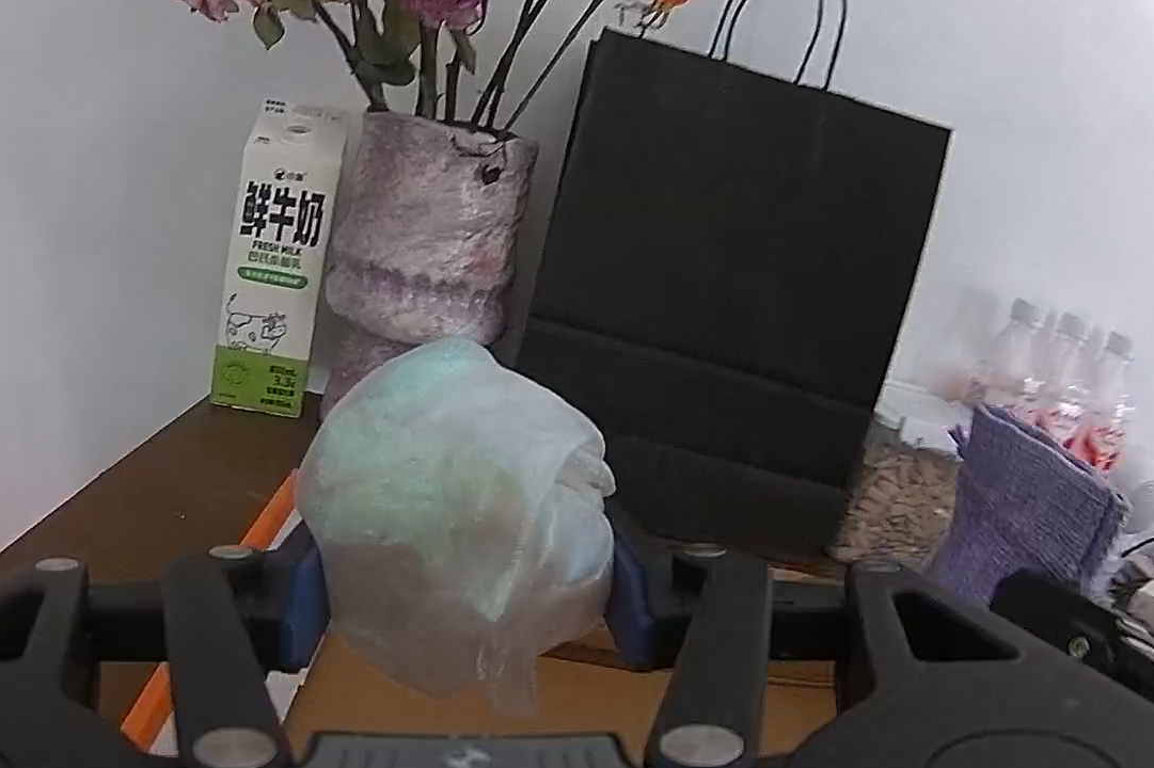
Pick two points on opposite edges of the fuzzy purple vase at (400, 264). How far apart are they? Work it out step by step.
Physical span ≈ 12.6 cm
Edge pixels: (328, 250), (506, 286)
Span in the image = √((506 − 328)² + (286 − 250)²) = 182 px
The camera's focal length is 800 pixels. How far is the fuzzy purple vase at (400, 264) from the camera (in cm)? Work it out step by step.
Distance = focal length × physical span / span in the image = 800 × 12.6 / 182 = 55.4 cm
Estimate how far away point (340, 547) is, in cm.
12.2
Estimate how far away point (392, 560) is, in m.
0.121
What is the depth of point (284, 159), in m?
0.544
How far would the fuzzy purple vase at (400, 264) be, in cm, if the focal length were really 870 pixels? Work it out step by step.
Distance = focal length × physical span / span in the image = 870 × 12.6 / 182 = 60.2 cm
